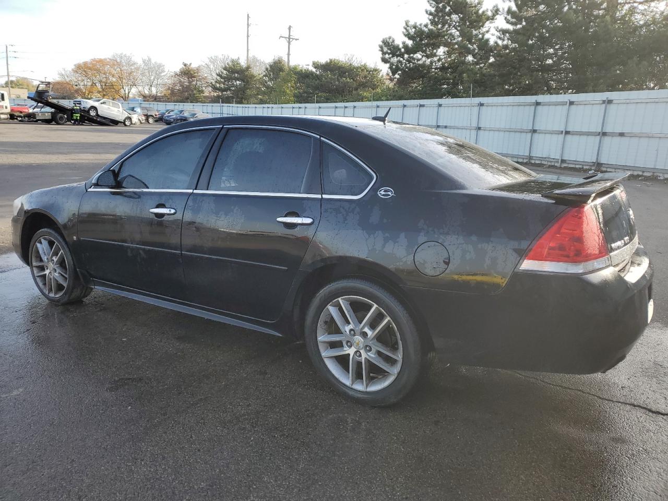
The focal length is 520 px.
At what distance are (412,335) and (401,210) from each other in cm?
66

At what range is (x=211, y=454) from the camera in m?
2.50

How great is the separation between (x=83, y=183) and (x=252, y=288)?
1.98 meters

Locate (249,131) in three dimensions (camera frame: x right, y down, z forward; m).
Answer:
(-0.56, -0.79, 3.45)

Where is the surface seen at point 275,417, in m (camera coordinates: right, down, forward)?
(-0.31, 0.91, 2.83)

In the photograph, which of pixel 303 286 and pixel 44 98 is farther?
pixel 44 98

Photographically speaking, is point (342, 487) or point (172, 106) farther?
point (172, 106)

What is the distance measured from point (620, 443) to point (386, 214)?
1.64 metres

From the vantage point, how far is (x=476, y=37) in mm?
35844

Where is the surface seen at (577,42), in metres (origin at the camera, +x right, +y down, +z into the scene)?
(12.69, -10.84, 27.20)

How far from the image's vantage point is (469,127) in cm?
2084

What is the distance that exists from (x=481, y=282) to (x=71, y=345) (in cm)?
290

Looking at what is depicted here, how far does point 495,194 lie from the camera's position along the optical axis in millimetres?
2643

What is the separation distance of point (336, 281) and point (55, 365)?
1.97 m

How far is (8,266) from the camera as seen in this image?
5.75 metres

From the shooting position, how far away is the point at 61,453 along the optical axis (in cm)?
249

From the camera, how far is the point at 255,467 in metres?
2.41

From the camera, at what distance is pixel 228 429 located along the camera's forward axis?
107 inches

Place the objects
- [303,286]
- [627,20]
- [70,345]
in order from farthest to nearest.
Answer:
[627,20] > [70,345] > [303,286]

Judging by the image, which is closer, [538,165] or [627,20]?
[538,165]

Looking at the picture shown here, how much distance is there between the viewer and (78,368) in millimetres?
3373

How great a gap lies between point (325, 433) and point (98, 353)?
1835mm

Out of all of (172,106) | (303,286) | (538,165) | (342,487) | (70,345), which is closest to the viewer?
(342,487)
